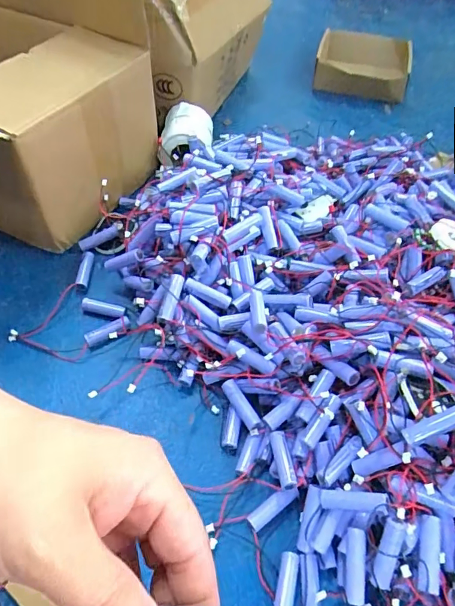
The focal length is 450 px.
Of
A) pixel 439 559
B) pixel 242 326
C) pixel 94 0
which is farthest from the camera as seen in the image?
pixel 94 0

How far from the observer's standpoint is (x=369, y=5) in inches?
44.25

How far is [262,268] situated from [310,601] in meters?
0.301

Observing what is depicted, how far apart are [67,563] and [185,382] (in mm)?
312

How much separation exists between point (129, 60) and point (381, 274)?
14.94 inches

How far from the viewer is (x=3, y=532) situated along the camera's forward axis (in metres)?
0.127

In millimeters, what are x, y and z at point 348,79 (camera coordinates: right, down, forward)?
(217, -400, 802)

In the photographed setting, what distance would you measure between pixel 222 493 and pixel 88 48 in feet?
1.731

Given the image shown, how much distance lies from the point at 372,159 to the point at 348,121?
17.4cm

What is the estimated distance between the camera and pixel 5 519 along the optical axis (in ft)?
0.421

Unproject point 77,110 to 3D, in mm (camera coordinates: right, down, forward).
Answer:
(-162, -208, 483)

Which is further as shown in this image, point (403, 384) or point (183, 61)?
point (183, 61)

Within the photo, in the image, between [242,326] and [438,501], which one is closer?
[438,501]

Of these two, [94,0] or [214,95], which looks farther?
[214,95]

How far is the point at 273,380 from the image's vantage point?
0.416 meters

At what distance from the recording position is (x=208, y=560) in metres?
0.160

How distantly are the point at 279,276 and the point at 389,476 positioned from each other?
224 mm

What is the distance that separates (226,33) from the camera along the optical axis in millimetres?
679

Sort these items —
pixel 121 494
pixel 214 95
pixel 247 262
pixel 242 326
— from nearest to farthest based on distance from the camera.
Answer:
pixel 121 494 → pixel 242 326 → pixel 247 262 → pixel 214 95

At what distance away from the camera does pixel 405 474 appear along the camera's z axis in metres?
0.338

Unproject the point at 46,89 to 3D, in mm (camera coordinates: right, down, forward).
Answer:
(-200, -237, 498)

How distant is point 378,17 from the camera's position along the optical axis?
43.09 inches

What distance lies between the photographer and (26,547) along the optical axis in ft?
0.415
